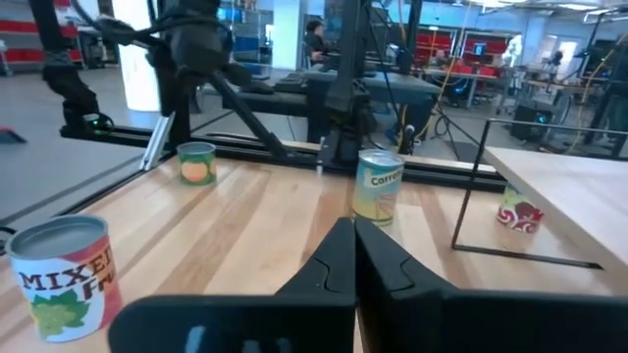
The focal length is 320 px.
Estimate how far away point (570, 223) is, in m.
0.223
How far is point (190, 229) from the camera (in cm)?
42.3
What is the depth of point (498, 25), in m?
3.825
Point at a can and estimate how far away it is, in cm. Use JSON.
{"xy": [60, 250], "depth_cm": 24.3}
